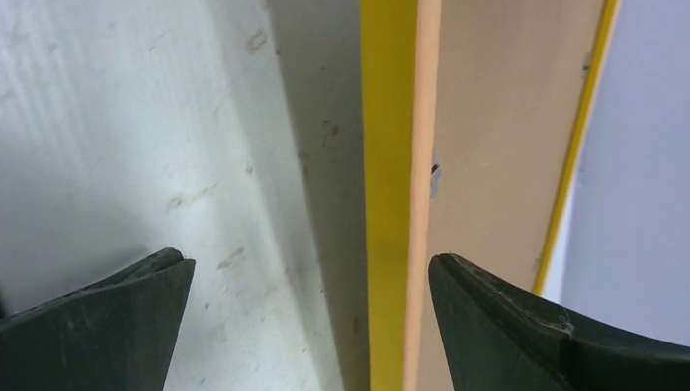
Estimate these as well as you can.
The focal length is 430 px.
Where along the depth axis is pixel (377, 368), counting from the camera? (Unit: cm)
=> 21.4
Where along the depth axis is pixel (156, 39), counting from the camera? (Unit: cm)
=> 13.8
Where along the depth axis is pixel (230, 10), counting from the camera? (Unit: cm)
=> 15.8
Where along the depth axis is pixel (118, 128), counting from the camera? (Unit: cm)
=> 13.3
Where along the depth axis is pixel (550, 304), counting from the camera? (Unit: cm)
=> 9.4
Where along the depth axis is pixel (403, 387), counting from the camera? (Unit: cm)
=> 20.8
